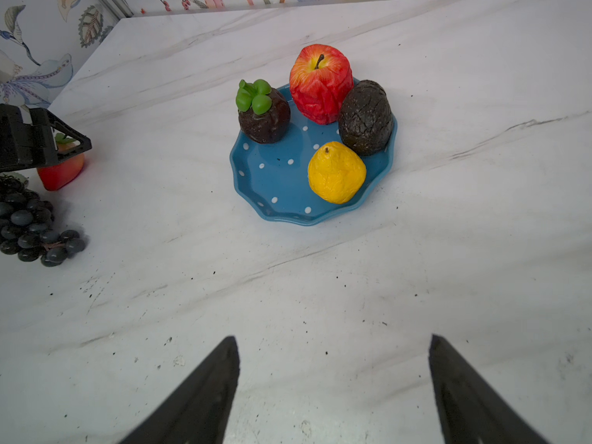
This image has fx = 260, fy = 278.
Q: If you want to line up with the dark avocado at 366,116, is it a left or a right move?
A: To grasp the dark avocado at 366,116, the jaws have to slide right.
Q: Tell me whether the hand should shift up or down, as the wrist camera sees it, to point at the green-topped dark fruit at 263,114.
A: As shown by the wrist cam, the gripper reaches the green-topped dark fruit at 263,114 in aim by moving up.
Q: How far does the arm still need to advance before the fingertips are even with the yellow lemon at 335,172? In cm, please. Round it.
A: Along where the gripper points, the separation between its tips and the yellow lemon at 335,172 is 16cm.
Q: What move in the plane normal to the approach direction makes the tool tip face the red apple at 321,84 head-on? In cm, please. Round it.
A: The sideways and vertical offset from the gripper's axis to the red apple at 321,84 is 1cm left and 7cm up.
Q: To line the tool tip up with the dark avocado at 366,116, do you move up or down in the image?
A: To face the dark avocado at 366,116 head-on, the arm should shift in its camera frame up.
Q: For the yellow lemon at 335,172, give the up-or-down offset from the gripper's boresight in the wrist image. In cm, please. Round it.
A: In the eye-in-hand camera, the up/down gap between the gripper's aim and the yellow lemon at 335,172 is 1cm up.
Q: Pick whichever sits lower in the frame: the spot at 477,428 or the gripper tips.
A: In the frame, the spot at 477,428 appears lower than the gripper tips.
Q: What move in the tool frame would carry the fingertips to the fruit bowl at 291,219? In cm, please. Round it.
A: Measured from the fingertips in the tool frame, the fruit bowl at 291,219 lies 4cm left, 4cm down and 17cm forward.
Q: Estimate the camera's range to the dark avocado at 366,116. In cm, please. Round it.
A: Along the camera's viewing axis, the dark avocado at 366,116 is 25cm out.
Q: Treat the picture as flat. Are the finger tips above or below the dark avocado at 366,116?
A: In the picture, the finger tips are below the dark avocado at 366,116.
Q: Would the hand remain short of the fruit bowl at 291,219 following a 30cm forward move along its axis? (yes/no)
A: No.
